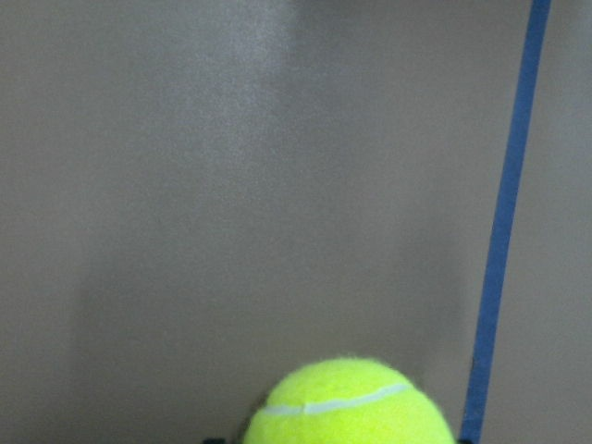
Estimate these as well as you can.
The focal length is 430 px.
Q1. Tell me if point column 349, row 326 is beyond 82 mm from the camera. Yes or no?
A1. yes

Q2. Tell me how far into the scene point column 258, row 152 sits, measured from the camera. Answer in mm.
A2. Approximately 174 mm.

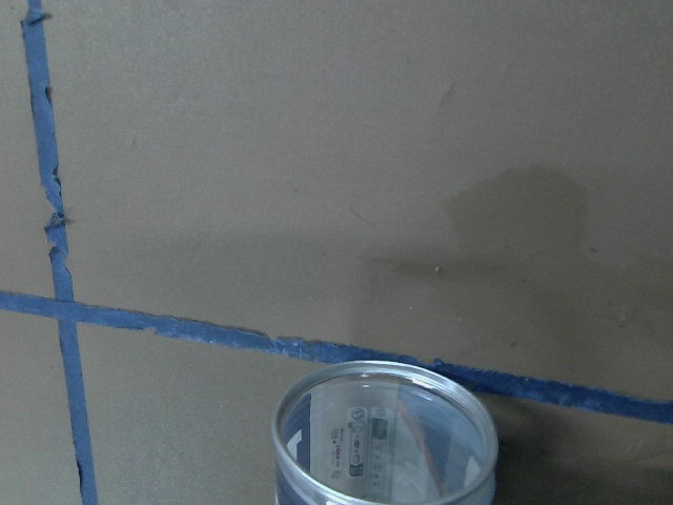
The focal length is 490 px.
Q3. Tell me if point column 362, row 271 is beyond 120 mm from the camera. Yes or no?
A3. yes

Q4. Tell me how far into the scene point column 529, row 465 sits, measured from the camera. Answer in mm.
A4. Approximately 199 mm.

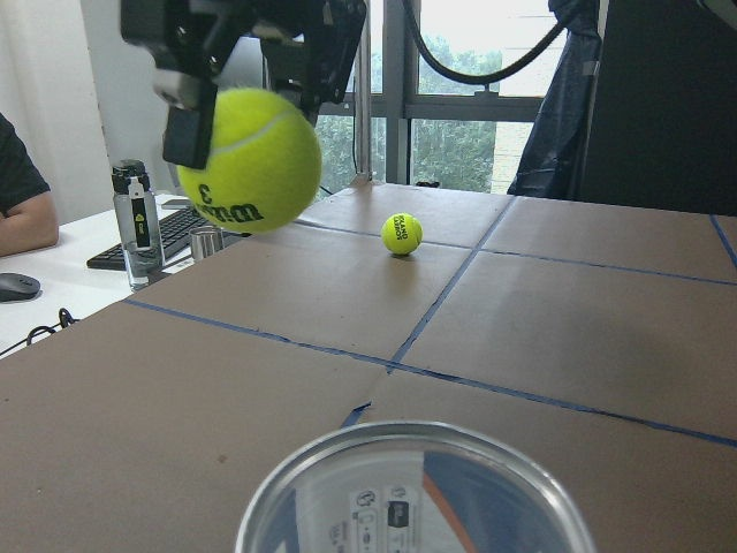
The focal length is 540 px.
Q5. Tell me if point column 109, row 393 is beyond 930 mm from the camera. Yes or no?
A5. no

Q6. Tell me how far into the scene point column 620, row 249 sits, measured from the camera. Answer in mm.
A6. Approximately 926 mm.

